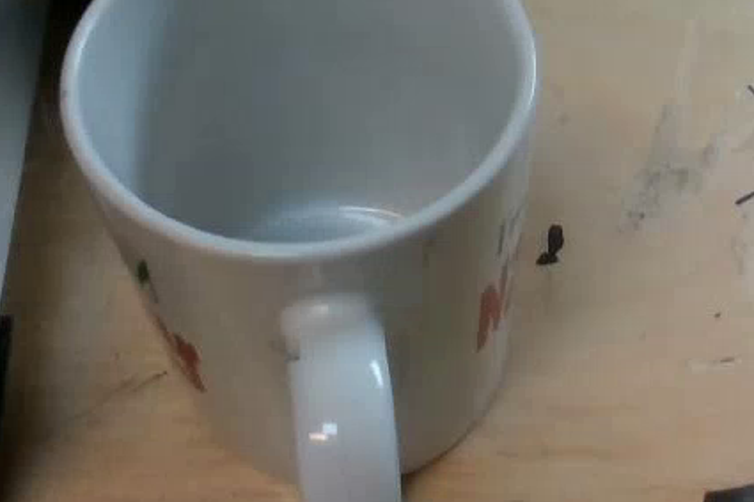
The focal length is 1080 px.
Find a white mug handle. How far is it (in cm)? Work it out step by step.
Position in the image: (336, 339)
Edges: (298, 467), (397, 457)
Size in the image = sqrt((397 - 298)^2 + (467 - 457)^2) = 100 px
Physical size ≈ 1.5 cm
Depth = focal length * physical size / size in the image = 1080 * 1.5 / 100 = 16.2 cm
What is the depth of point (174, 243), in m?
0.173
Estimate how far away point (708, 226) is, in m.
0.287
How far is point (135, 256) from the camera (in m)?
0.187
